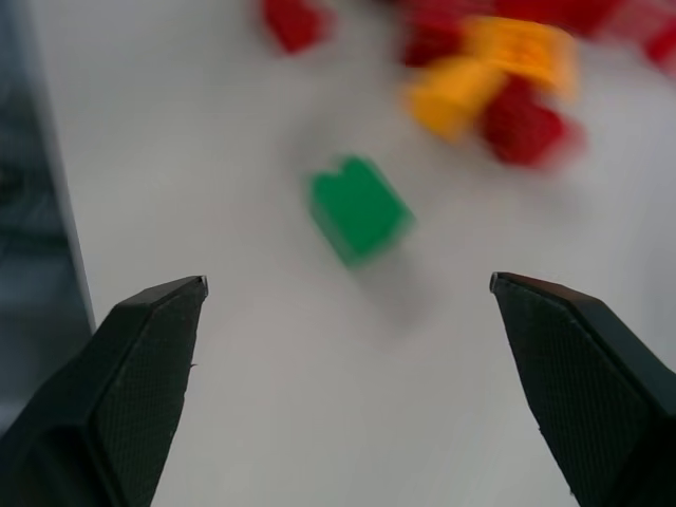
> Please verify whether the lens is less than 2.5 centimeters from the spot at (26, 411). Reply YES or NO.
NO
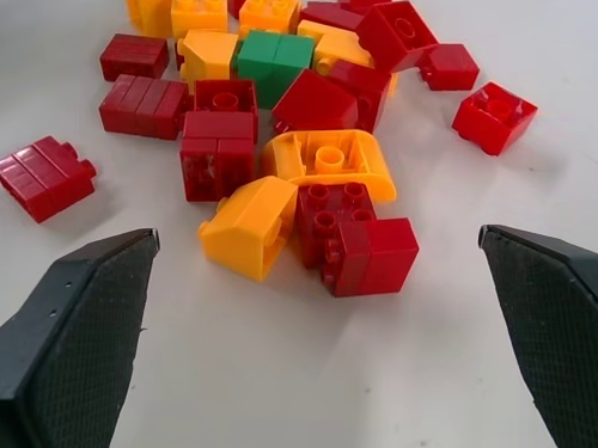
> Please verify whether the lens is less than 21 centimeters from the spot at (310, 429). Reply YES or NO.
YES
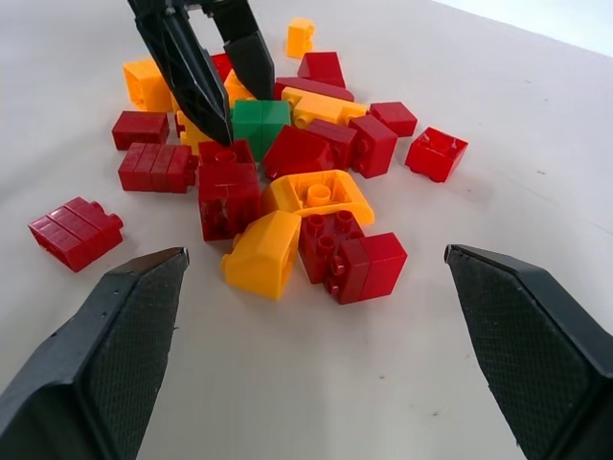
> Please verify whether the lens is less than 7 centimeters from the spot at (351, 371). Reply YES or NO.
NO
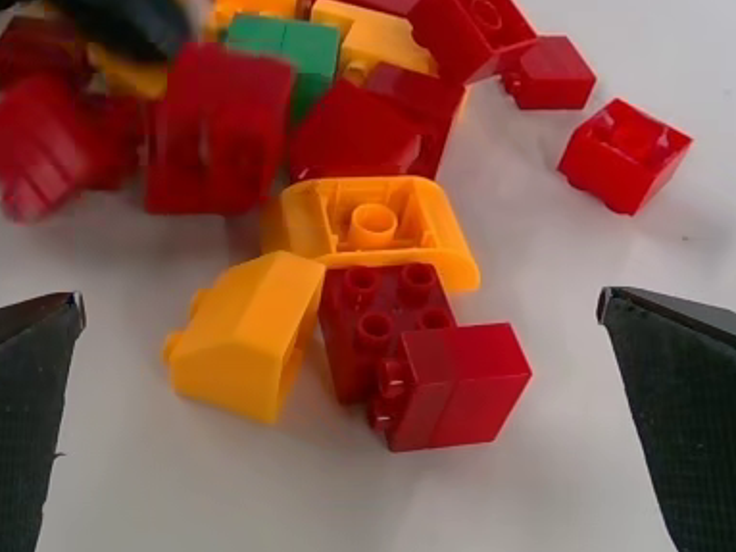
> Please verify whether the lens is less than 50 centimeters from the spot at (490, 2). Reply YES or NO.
YES
